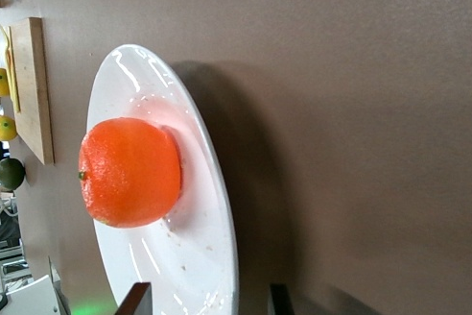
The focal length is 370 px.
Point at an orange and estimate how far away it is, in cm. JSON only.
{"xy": [130, 172], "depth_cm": 22.0}
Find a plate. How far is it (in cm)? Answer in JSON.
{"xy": [177, 292], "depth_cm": 27.8}
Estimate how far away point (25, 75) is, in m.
0.674
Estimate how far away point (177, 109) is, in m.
0.233
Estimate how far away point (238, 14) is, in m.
0.193
